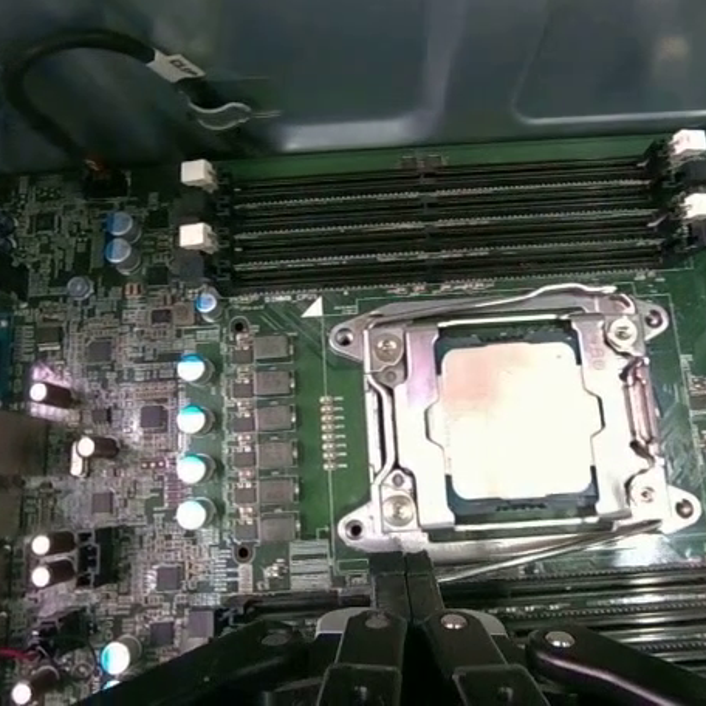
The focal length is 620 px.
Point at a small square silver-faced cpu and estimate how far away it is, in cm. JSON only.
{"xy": [513, 420], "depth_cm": 17.3}
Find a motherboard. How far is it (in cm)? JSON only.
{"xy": [259, 335], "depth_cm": 18.7}
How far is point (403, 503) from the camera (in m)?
0.170
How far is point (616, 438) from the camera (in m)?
0.173
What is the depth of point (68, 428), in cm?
18.2
